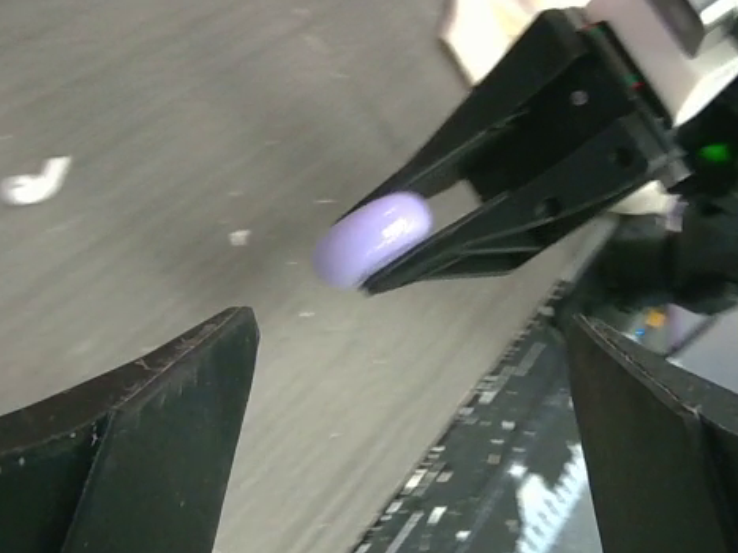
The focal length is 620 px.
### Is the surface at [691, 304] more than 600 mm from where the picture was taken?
Nope

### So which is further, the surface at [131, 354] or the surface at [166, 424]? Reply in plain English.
The surface at [131, 354] is further.

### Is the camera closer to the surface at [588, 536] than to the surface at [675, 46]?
Nope

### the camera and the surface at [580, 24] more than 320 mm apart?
Nope

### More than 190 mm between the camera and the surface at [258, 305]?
Yep

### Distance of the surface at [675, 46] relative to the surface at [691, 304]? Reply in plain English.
About 312 mm.

